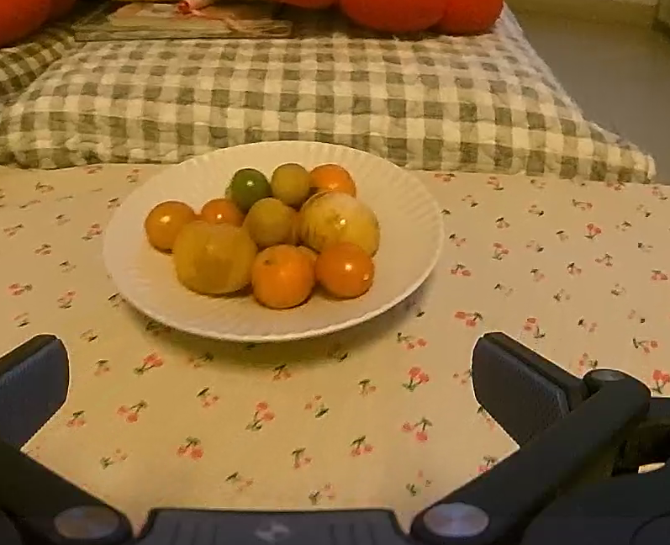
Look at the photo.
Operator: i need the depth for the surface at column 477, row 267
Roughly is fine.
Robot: 43 centimetres
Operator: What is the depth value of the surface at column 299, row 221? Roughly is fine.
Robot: 38 centimetres
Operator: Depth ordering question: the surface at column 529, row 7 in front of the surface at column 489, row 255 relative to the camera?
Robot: no
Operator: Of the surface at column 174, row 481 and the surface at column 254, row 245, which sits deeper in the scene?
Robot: the surface at column 254, row 245
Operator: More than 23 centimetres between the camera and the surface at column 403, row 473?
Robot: yes
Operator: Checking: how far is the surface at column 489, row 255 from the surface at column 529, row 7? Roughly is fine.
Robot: 216 centimetres
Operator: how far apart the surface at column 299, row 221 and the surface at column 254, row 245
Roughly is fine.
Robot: 3 centimetres
